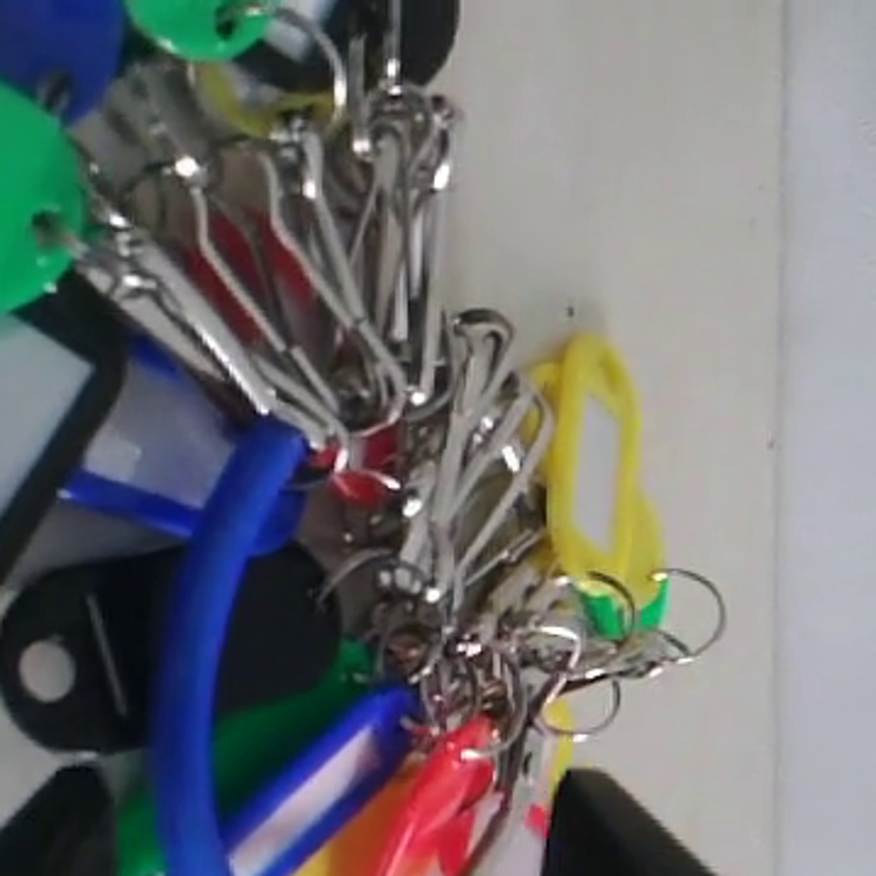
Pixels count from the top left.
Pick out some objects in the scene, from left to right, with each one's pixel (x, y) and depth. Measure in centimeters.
1. blue key tag: [157, 459], 13.7 cm
2. red key tag: [252, 252], 13.5 cm
3. yellow key tag: [252, 108], 13.6 cm
4. red key tag: [367, 481], 15.6 cm
5. yellow key tag: [603, 523], 19.7 cm
6. green key tag: [606, 613], 19.2 cm

